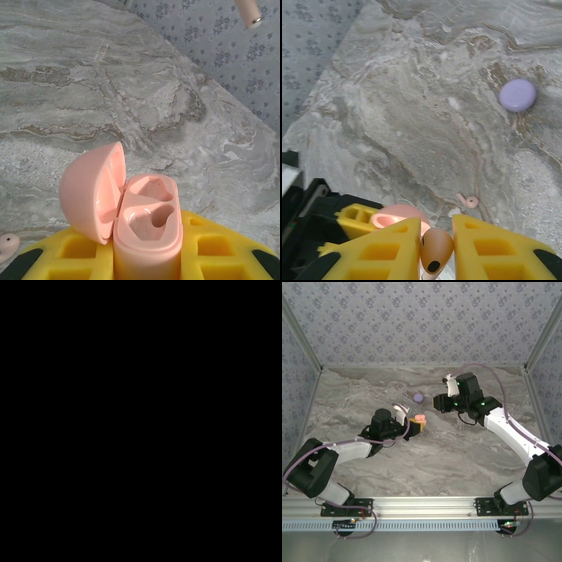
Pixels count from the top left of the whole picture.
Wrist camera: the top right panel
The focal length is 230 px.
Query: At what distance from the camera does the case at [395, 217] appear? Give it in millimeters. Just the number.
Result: 178
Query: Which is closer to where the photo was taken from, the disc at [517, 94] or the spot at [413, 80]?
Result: disc at [517, 94]
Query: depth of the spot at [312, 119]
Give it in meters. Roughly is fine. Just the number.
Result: 0.58
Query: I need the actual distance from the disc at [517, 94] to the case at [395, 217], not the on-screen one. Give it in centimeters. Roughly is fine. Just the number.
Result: 24
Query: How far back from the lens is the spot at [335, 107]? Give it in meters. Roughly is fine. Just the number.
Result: 0.55
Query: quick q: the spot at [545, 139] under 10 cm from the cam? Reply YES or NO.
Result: NO
